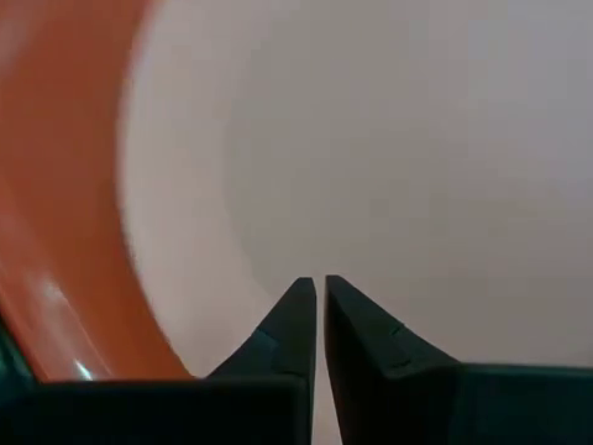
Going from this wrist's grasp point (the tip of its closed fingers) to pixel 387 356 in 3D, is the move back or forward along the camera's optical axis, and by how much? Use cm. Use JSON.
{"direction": "back", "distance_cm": 4.6}

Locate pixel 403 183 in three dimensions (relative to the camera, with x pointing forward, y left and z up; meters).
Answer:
(0.156, -0.041, 0.015)

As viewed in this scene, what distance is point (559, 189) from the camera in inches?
5.54

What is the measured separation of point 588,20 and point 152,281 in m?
0.20

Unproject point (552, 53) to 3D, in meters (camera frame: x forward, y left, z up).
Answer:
(0.141, -0.088, 0.058)

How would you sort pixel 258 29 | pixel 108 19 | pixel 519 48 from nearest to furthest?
1. pixel 519 48
2. pixel 258 29
3. pixel 108 19

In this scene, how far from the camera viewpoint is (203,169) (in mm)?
179

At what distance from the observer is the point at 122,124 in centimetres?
19.4

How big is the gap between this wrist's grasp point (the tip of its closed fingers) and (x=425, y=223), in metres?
0.06

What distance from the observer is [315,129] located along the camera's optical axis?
0.16 m

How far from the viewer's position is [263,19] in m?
0.17

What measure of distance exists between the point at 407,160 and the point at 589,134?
5.9cm

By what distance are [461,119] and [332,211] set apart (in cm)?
5.8

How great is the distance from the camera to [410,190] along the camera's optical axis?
15.5 centimetres

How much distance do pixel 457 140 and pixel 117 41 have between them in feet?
0.55

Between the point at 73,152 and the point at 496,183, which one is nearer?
the point at 496,183

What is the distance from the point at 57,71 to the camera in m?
0.21

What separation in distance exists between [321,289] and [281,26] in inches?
4.37

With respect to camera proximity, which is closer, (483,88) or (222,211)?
(483,88)

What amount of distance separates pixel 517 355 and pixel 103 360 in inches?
7.65

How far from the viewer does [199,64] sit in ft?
0.59

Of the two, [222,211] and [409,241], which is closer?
[409,241]

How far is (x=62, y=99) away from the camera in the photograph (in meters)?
0.21

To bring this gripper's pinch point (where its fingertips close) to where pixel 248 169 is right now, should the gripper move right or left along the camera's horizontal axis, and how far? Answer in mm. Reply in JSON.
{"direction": "left", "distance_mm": 26}

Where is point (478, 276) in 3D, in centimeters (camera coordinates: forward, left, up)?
(15.1, -6.7, -2.0)

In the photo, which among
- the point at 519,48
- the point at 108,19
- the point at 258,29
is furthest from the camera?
the point at 108,19

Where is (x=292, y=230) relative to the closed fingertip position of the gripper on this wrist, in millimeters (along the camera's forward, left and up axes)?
(60, 7, 15)
